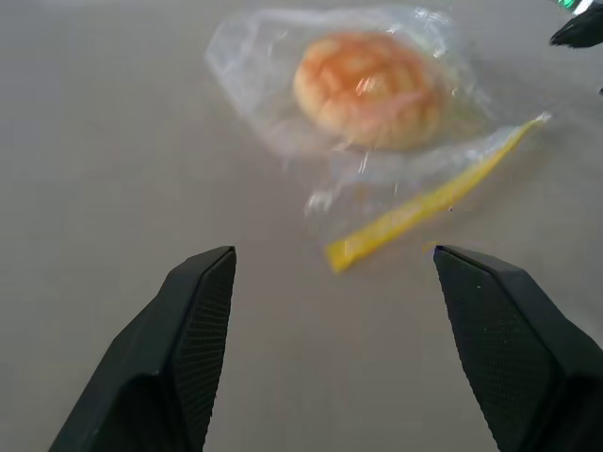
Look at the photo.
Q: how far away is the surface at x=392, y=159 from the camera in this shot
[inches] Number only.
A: 8.6
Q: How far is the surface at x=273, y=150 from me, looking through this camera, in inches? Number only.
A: 7.8
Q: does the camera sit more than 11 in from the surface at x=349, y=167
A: no
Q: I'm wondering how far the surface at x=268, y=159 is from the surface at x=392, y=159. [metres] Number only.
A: 0.075
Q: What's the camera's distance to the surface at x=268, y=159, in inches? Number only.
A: 7.6
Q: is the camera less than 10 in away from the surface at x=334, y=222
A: yes
